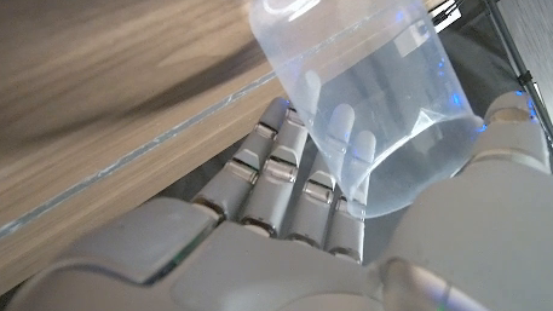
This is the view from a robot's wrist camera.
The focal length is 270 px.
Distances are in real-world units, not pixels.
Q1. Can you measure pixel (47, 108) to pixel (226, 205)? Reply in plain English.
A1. Best guess: 6.8 cm.

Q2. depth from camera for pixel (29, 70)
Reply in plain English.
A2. I'd say 9.0 cm.

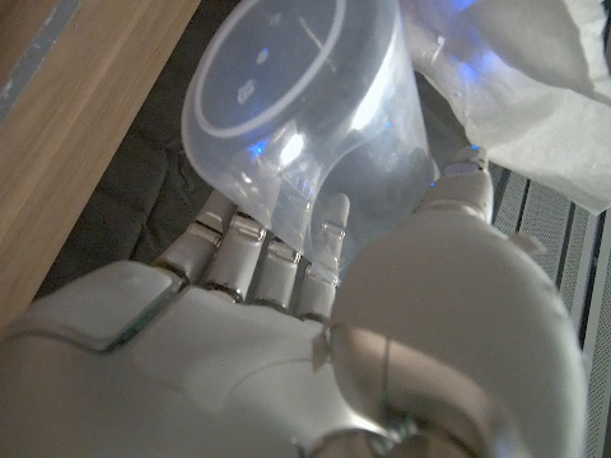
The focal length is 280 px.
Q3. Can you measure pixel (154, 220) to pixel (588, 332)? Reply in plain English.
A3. Best guess: 142.2 cm.

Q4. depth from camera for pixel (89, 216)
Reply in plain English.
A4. I'd say 39.6 cm.

